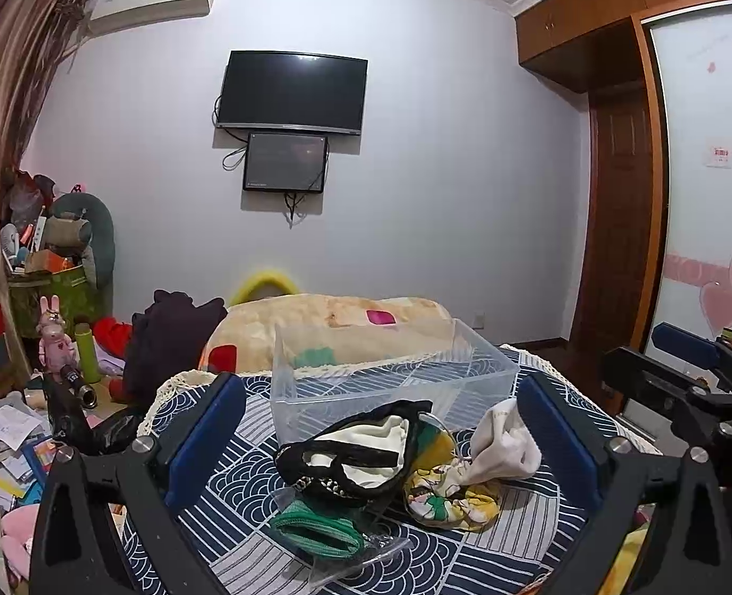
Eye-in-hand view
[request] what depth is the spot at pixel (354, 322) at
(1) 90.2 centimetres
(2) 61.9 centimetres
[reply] 1
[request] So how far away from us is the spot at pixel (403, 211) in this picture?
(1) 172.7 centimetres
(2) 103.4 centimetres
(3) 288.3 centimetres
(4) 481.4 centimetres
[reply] 1
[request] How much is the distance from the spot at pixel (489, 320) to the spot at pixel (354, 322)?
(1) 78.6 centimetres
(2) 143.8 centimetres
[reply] 2
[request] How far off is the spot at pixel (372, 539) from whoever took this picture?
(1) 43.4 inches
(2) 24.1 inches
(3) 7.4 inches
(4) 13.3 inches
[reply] 3
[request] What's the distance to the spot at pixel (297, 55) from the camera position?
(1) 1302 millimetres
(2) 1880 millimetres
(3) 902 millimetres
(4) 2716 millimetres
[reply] 1
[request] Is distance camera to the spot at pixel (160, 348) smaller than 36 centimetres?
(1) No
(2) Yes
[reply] 1
